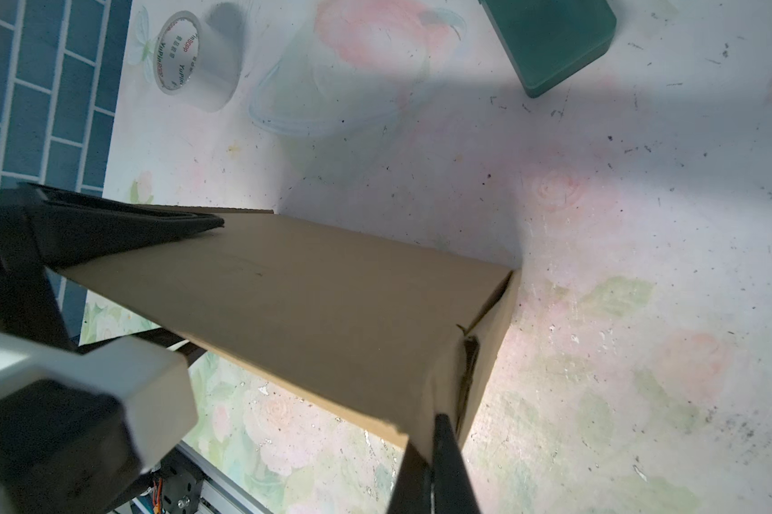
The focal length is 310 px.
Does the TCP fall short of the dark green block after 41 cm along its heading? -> no
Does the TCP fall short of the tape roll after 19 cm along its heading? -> yes
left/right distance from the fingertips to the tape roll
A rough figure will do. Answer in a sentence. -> My estimate is 25 cm left.
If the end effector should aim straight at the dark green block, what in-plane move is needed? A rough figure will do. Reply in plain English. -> Needs 10 cm right and 14 cm up to point at the dark green block.
